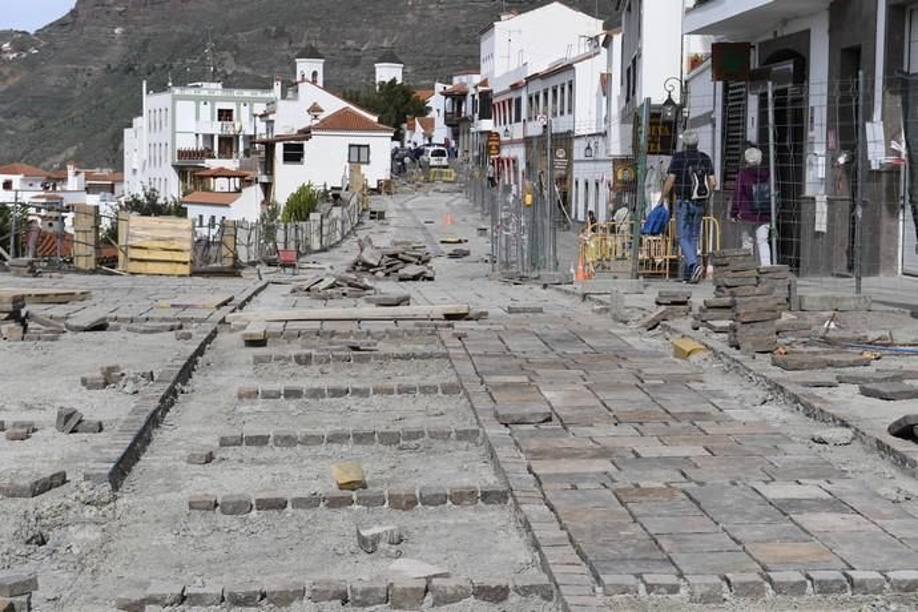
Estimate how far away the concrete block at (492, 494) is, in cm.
705.1
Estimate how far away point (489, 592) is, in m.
5.50
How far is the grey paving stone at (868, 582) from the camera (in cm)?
539.5
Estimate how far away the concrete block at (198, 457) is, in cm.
800.4
